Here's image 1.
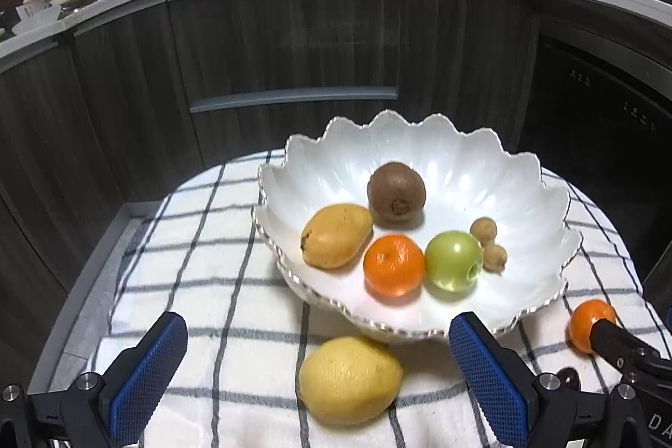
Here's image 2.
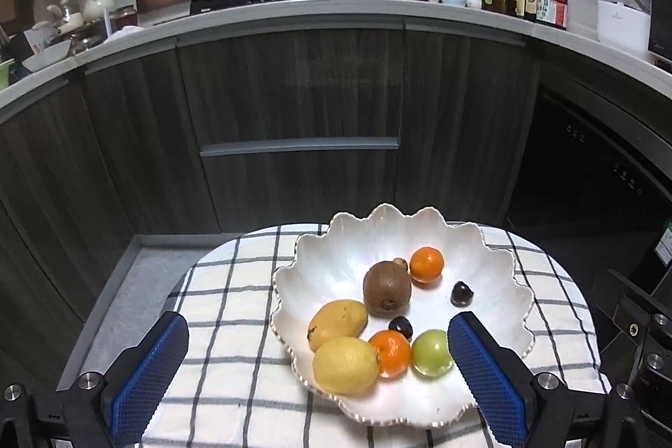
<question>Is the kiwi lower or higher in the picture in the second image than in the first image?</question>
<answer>Lower.</answer>
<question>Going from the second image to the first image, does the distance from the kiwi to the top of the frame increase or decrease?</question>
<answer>Decrease.</answer>
